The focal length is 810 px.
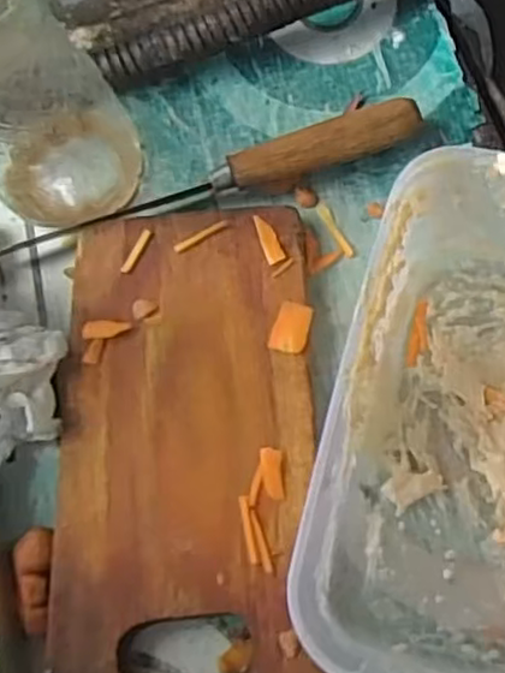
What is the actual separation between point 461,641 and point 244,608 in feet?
0.288

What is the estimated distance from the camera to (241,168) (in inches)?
15.46

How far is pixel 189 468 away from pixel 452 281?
149 millimetres

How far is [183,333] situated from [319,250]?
0.258 feet

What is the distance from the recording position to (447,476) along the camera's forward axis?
349 millimetres

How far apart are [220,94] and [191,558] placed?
0.242 metres

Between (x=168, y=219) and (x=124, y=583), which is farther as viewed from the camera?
(x=168, y=219)

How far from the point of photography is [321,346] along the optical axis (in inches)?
15.07

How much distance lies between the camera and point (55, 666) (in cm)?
34.0

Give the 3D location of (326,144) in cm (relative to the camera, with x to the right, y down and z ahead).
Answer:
(3.7, -9.6, 39.0)

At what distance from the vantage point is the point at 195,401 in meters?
0.367

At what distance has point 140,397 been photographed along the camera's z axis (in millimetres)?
371

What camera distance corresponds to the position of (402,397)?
36.6cm

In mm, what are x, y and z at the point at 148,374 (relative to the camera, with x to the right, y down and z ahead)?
(-45, 15, 373)

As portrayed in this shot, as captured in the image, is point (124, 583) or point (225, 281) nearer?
point (124, 583)

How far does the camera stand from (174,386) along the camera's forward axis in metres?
0.370

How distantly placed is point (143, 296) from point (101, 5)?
0.188 m

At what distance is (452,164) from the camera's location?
1.024ft

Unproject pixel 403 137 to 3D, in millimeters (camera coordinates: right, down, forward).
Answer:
(77, -102, 396)

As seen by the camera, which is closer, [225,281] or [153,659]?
[153,659]

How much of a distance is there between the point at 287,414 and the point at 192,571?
7.5 cm
